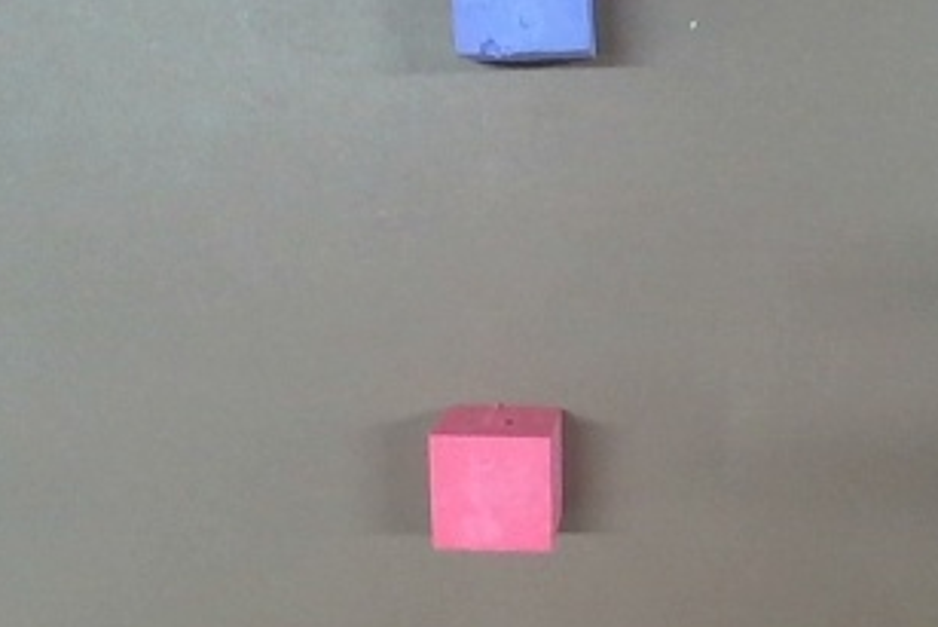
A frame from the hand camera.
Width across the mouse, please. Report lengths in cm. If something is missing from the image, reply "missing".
missing
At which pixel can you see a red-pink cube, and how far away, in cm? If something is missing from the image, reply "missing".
499,484, 58.1 cm
